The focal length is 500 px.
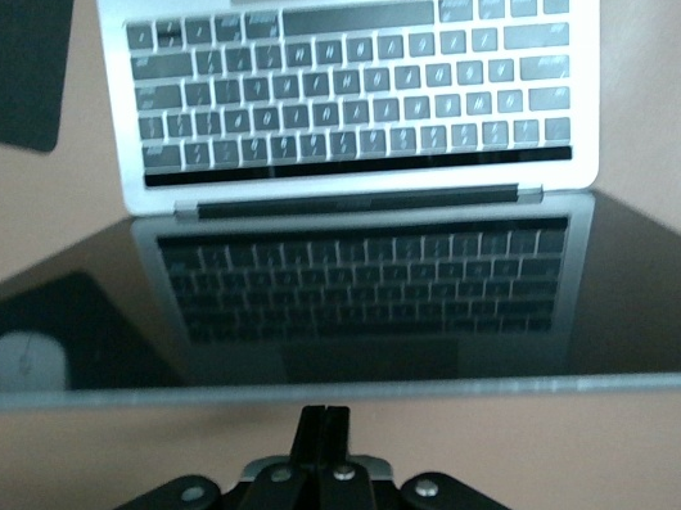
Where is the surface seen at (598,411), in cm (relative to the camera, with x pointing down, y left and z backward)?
(10.5, -17.2, -32.6)

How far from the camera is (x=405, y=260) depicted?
0.219 m

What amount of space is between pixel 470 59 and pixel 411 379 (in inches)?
8.88

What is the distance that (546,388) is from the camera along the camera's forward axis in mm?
129

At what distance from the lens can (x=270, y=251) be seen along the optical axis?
0.245m

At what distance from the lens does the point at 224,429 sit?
35.6 centimetres

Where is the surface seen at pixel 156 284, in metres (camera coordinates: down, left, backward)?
(0.013, 0.079, -0.216)

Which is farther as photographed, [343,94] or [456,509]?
[343,94]

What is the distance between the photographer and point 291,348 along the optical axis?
157 millimetres

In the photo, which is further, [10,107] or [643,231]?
[10,107]

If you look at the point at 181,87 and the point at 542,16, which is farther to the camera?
the point at 181,87

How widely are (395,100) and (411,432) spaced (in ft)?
0.723

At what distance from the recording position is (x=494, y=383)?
0.131 metres

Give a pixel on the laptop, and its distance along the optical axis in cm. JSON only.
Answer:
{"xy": [353, 89], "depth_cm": 30.2}

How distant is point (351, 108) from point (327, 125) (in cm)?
1.8

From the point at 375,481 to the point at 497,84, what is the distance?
249mm

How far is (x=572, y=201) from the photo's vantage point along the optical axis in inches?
10.94

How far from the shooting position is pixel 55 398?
0.142m
